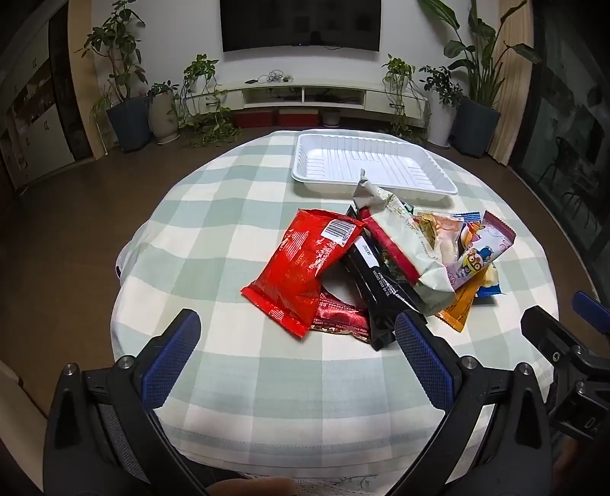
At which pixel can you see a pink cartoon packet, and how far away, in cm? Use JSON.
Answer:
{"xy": [476, 255], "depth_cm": 18.8}

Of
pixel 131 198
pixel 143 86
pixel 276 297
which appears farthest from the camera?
pixel 143 86

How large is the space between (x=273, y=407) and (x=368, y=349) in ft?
0.34

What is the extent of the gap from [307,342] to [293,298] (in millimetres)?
45

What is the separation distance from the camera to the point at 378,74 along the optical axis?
5.645 ft

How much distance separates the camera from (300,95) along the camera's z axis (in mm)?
1923

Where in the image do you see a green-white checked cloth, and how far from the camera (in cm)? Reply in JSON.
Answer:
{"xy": [236, 213], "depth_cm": 34.6}

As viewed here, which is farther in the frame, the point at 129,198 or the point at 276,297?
the point at 129,198

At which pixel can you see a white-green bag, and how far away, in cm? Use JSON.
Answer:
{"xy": [411, 244], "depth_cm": 22.5}

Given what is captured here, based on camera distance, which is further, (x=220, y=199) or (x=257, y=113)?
(x=257, y=113)

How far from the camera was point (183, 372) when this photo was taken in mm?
184

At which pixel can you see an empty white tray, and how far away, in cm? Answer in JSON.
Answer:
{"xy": [375, 168], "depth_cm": 45.2}

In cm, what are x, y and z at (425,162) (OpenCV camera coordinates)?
(28.9, -18.7, 45.6)

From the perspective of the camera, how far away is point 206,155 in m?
1.69

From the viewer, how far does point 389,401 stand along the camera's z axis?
163 millimetres

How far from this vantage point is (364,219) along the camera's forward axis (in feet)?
0.87

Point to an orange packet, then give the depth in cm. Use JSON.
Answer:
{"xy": [461, 305], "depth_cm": 20.9}

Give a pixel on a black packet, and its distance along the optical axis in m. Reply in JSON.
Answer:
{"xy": [377, 293], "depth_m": 0.200}

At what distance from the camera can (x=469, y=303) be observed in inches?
8.04

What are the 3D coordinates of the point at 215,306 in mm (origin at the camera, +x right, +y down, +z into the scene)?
(-89, 66, 238)

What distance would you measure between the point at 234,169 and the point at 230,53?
207.1 cm

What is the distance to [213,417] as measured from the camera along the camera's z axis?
0.16m

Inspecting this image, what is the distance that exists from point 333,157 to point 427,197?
0.712ft
